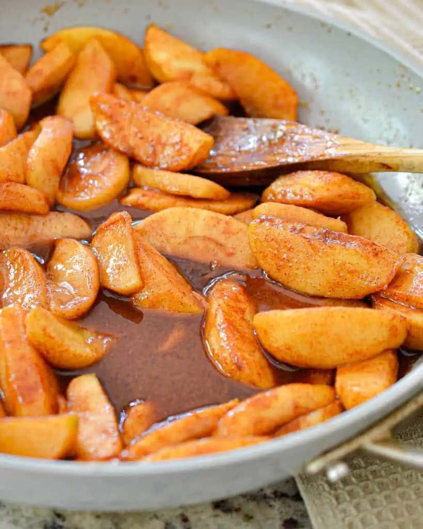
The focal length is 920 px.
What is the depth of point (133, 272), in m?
0.44
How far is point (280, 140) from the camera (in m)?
0.53
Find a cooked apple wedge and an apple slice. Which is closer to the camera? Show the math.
Cooked apple wedge: at (329, 334), depth ~ 40.9 cm
Apple slice: at (199, 237), depth ~ 47.3 cm
Compare the depths: 40.9 < 47.3
Closer to the camera: cooked apple wedge
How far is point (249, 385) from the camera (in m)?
0.42
